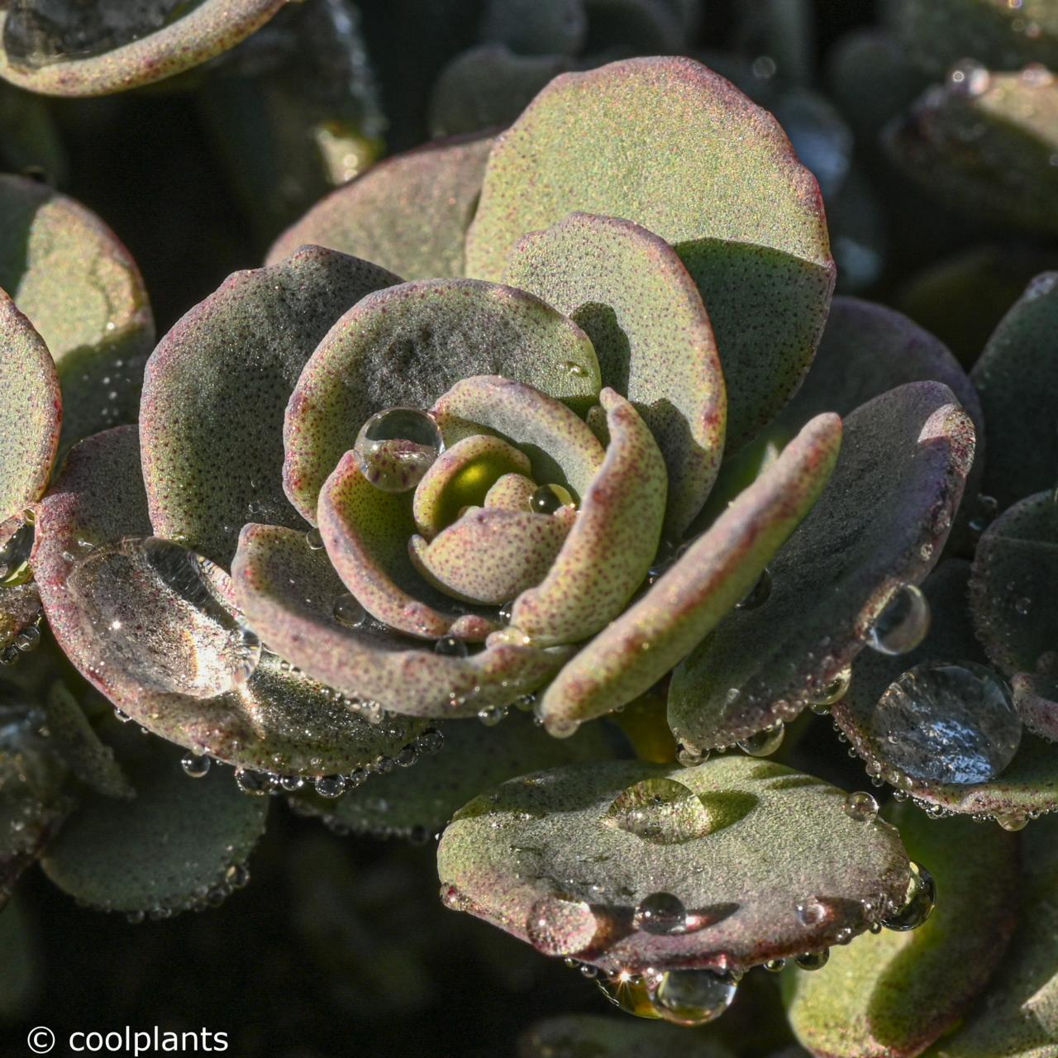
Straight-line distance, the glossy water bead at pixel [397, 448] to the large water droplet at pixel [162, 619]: 1.2 centimetres.
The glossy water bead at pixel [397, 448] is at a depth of 7.8 centimetres.
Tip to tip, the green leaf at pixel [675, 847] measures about 1.9 centimetres.
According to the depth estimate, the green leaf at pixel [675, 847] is 7.9 centimetres from the camera.
